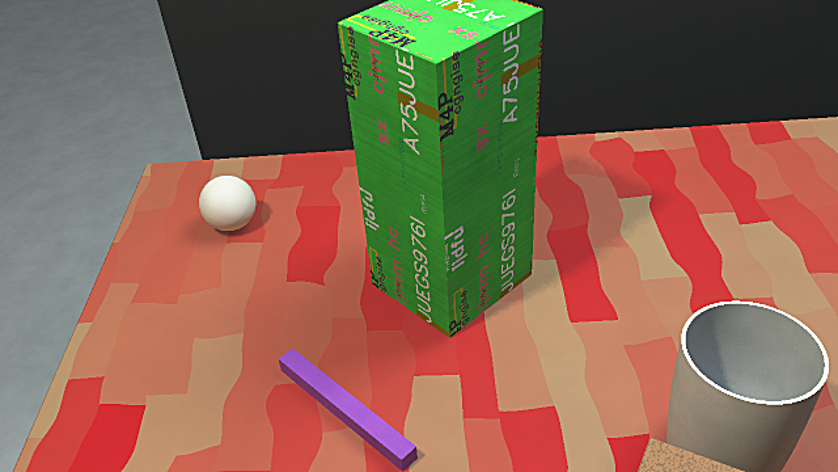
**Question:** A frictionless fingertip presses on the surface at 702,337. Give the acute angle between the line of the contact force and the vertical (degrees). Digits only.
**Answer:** 89

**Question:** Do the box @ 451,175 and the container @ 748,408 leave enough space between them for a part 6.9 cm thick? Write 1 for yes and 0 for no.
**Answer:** 1

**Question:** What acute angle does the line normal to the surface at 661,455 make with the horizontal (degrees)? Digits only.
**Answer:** 90

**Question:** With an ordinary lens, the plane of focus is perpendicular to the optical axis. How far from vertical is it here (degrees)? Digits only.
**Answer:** 39

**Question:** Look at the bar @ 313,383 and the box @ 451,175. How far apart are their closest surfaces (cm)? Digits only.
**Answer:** 7.9

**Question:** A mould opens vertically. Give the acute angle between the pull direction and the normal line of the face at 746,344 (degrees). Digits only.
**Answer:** 89

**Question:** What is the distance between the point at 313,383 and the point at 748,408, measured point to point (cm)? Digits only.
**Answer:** 24.2

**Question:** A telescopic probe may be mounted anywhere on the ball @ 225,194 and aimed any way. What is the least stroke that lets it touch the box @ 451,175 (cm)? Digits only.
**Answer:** 11.6

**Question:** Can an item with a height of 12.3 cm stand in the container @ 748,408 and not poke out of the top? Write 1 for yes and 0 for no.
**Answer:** 0

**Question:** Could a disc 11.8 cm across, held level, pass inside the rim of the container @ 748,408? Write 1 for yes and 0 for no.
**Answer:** 0

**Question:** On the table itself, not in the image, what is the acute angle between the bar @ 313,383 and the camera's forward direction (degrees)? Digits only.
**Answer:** 43

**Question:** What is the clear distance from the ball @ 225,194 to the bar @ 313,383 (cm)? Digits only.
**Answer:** 13.9

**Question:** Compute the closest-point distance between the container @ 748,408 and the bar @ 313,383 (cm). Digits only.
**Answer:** 13.7

